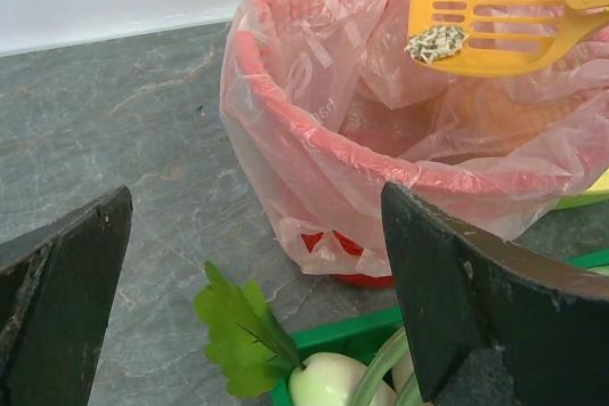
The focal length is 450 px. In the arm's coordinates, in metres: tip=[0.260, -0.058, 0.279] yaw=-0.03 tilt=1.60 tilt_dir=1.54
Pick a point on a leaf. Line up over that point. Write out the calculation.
Leaf: at (243, 333)
Spot straight below the gripper: (264, 361)
Gap right in the picture: about -0.013 m
Gap up in the picture: about 0.011 m
Picture right, in the arm's axes = (cos(yaw), sin(yaw)) = (cos(-0.03), sin(-0.03)) = (1.000, -0.030)
Picture up, in the arm's axes = (-sin(yaw), cos(yaw)) = (0.030, 1.000)
Move = gap right * picture right + gap up * picture up = -0.013 * (1.000, -0.030) + 0.011 * (0.030, 1.000) = (-0.013, 0.011) m
New position = tip + move = (0.260, -0.058) + (-0.013, 0.011) = (0.247, -0.047) m
Length of the move = sqrt((-0.013)^2 + 0.011^2) = 0.017 m
Lined up already (within 0.02 m)? 0.017 < 0.02, so yes
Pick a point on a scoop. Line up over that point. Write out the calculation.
Scoop: at (494, 62)
Spot straight below the gripper: (264, 361)
Gap right in the picture: about 0.151 m
Gap up in the picture: about 0.143 m
Picture right, in the arm's axes = (cos(yaw), sin(yaw)) = (cos(-0.03), sin(-0.03)) = (1.000, -0.030)
Picture up, in the arm's axes = (-sin(yaw), cos(yaw)) = (0.030, 1.000)
Move = gap right * picture right + gap up * picture up = 0.151 * (1.000, -0.030) + 0.143 * (0.030, 1.000) = (0.155, 0.138) m
New position = tip + move = (0.260, -0.058) + (0.155, 0.138) = (0.415, 0.080) m
Length of the move = sqrt(0.155^2 + 0.138^2) = 0.208 m
Lined up already (within 0.02 m)? 0.208 >= 0.02, so no
